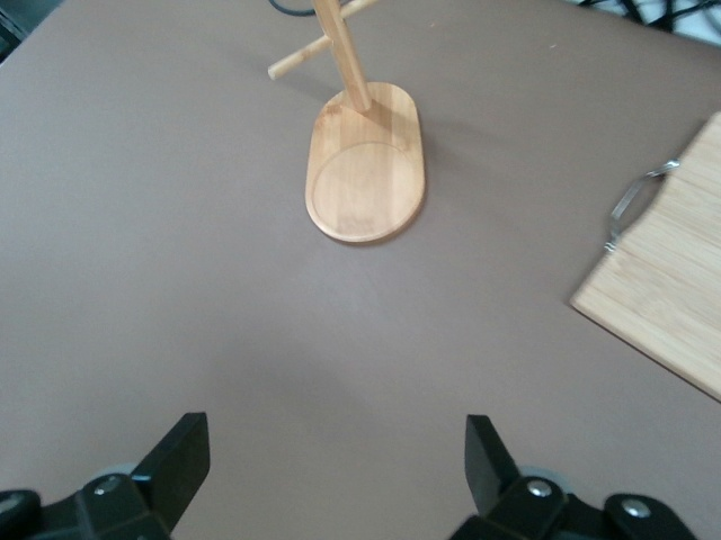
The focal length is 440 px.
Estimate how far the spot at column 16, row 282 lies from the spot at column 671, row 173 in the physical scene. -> 78.7 cm.
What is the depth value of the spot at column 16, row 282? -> 58.7 cm.
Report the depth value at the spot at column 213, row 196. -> 55.4 cm.
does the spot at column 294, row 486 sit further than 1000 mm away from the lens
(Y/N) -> N.
